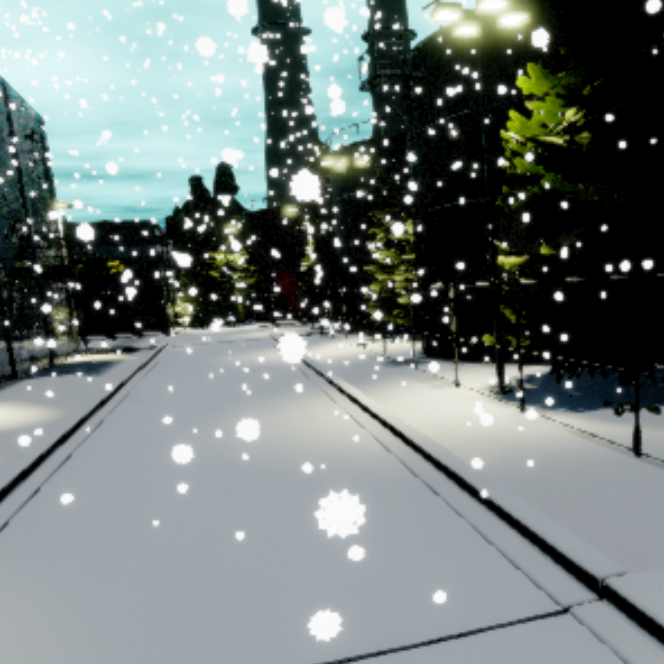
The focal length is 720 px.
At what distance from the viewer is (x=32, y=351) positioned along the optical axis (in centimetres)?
4103

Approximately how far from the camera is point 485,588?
7381mm

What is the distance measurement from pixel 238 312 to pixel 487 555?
242 ft

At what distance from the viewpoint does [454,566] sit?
319 inches

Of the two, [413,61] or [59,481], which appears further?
[413,61]

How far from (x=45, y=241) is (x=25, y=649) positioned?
4403cm

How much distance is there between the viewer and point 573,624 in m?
6.29

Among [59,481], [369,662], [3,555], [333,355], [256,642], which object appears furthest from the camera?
[333,355]

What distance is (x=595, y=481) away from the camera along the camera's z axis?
10555mm

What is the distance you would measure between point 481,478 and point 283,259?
72.6 meters

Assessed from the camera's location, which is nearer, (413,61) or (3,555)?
(3,555)

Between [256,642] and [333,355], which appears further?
[333,355]

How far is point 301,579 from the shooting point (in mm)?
8324

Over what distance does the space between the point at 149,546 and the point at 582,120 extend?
15.5m

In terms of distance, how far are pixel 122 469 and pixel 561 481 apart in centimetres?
905

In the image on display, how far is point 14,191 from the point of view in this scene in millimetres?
42766

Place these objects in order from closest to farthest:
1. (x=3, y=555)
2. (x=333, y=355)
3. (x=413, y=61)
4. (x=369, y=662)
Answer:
(x=369, y=662)
(x=3, y=555)
(x=413, y=61)
(x=333, y=355)

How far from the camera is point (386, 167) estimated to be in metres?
46.2

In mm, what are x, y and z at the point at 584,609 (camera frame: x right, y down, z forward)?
(2457, 2705, 6426)

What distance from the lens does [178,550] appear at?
994 centimetres

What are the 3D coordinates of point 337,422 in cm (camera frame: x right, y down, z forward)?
(25, 236, 1826)

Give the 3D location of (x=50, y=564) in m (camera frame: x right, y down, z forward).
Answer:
(-3.63, 3.14, 10.05)

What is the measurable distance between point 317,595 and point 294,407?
1372 cm
